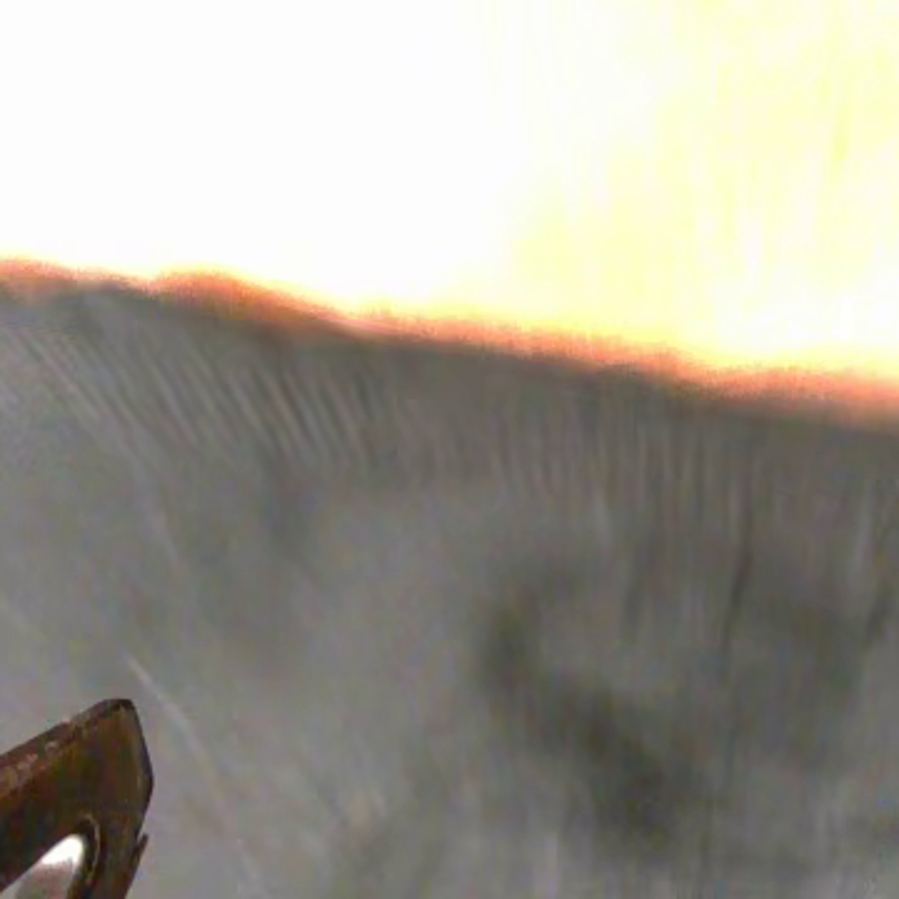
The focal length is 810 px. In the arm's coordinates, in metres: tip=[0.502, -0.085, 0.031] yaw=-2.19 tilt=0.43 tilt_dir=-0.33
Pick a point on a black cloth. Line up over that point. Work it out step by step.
Black cloth: at (533, 620)
Where the gripper would land: (579, 655)
Error right in the picture ≈ -0.008 m
Error up in the picture ≈ 0.006 m
Picture right, in the arm's axes = (cos(yaw), sin(yaw)) = (cos(-2.19), sin(-2.19)) = (-0.580, -0.814)
Picture up, in the arm's axes = (-sin(yaw), cos(yaw)) = (0.814, -0.580)
Move = error right * picture right + error up * picture up = -0.008 * (-0.580, -0.814) + 0.006 * (0.814, -0.580) = (0.010, 0.003) m
Target = tip + move = (0.502, -0.085) + (0.010, 0.003) = (0.512, -0.082) m
Length of the move = sqrt(0.010^2 + 0.003^2) = 0.010 m
Lined up to begin with (within 0.02 m)? 0.010 < 0.02, so yes
